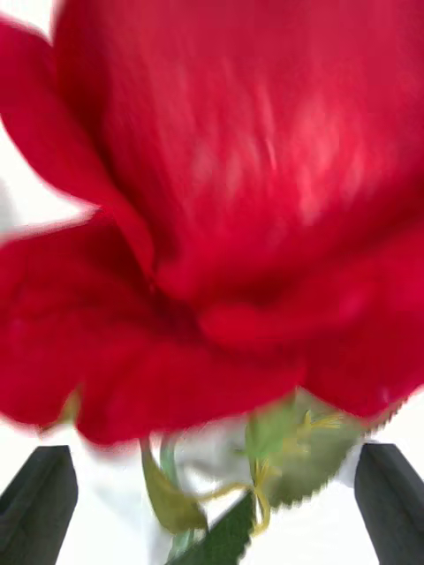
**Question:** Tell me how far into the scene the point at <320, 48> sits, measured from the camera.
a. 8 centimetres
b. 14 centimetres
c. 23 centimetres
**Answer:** a.

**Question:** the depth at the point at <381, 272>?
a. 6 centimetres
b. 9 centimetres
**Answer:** b.

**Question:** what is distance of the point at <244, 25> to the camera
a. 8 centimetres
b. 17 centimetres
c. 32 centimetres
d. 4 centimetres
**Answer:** a.

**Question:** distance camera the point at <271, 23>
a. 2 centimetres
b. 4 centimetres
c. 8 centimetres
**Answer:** c.

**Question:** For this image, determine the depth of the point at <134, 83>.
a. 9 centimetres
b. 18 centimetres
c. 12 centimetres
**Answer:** a.

